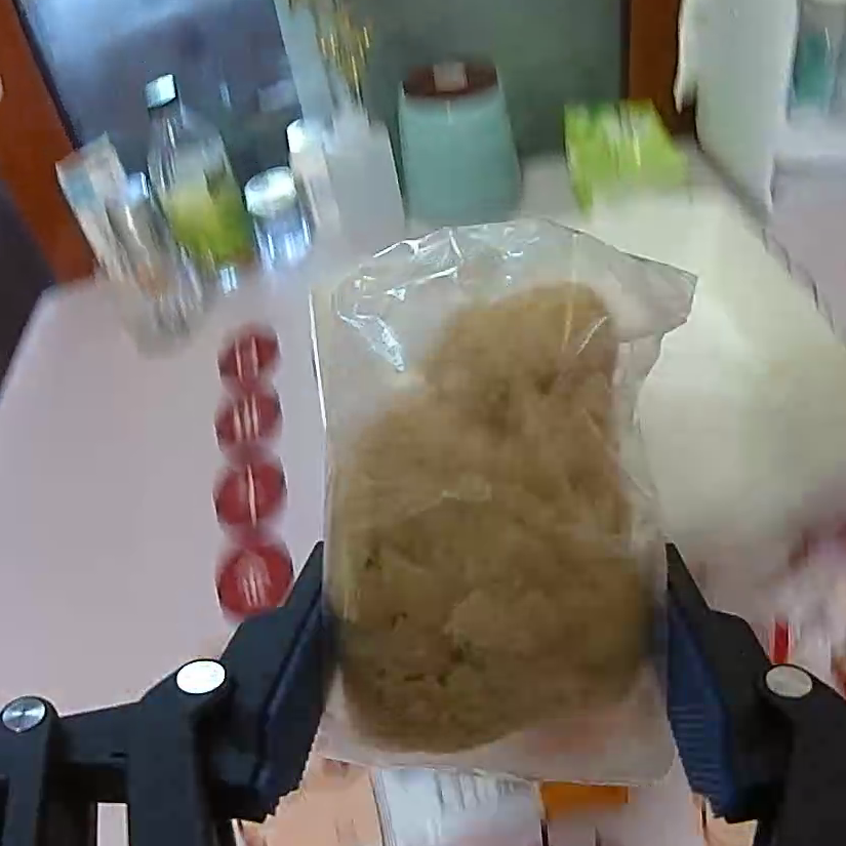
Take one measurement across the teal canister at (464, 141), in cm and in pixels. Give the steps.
True size: about 10.6 cm
Edge pixels: (399, 148), (513, 137)
Size in pixels = sqrt((513 - 399)^2 + (148 - 137)^2) = 115 px
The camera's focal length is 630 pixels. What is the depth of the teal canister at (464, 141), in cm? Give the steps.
Depth = focal length * true size / size in pixels = 630 * 10.6 / 115 = 58.1 cm
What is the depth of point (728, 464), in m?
0.411
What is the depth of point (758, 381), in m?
0.445
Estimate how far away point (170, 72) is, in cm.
50.5
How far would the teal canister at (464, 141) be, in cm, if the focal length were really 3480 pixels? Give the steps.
Depth = focal length * true size / size in pixels = 3480 * 10.6 / 115 = 320.8 cm
